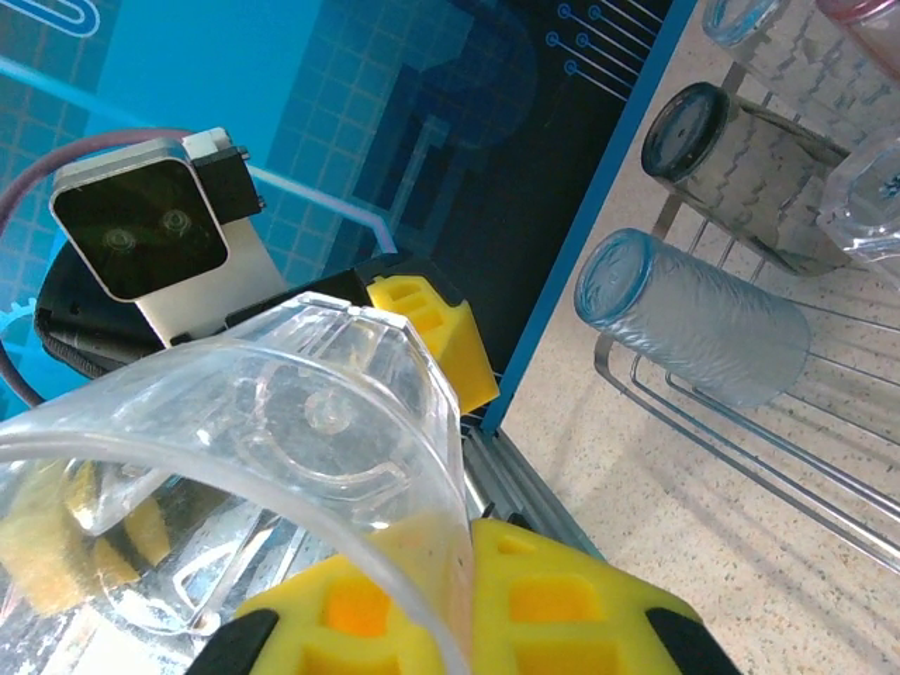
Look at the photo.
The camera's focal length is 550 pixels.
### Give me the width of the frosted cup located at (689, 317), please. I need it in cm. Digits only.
7.2

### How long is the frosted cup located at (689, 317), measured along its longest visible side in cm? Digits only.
17.2

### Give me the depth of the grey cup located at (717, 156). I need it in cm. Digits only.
31.8

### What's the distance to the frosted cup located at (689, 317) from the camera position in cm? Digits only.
32.9

